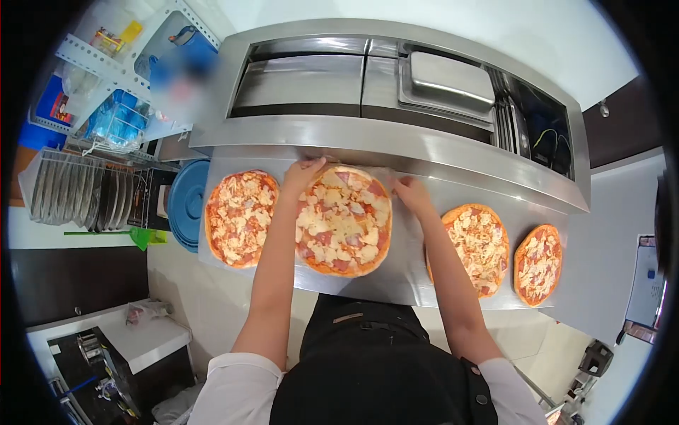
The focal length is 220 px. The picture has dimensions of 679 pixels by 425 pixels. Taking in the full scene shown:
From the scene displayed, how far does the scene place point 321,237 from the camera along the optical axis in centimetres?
50.0

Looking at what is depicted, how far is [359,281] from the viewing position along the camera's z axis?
514mm

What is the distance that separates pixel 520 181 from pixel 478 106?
21.9 cm

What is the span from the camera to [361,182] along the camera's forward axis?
47.5 centimetres

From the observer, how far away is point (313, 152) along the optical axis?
18.39 inches

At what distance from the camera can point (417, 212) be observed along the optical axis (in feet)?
1.216

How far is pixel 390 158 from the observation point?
1.545 feet

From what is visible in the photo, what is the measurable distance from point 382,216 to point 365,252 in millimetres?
90

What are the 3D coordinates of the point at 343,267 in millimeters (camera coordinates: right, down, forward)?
(4, 94, 482)

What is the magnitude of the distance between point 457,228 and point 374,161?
255 mm

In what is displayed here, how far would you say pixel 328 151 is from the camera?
0.466m

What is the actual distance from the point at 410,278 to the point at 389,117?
0.402 meters

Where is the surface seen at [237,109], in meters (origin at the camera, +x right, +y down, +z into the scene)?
(-0.297, -0.329, 0.505)

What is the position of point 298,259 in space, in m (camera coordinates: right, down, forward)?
(-0.101, 0.079, 0.495)

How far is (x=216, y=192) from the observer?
529 millimetres

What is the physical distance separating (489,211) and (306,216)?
457 millimetres

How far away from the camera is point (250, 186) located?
524mm
